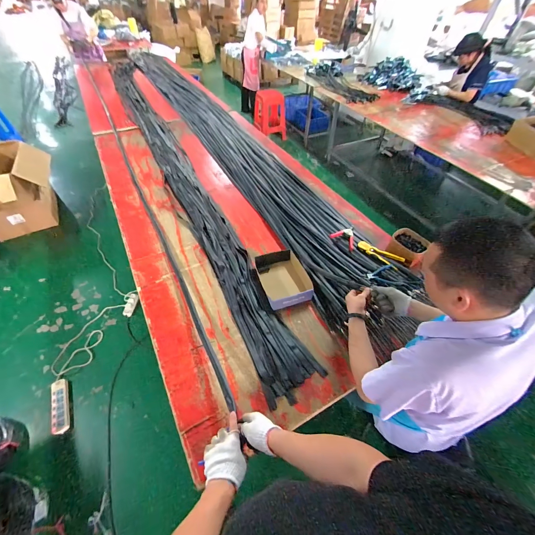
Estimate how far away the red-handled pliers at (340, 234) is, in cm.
126.3
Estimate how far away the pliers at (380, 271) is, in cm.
107.1
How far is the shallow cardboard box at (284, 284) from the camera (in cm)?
115.4
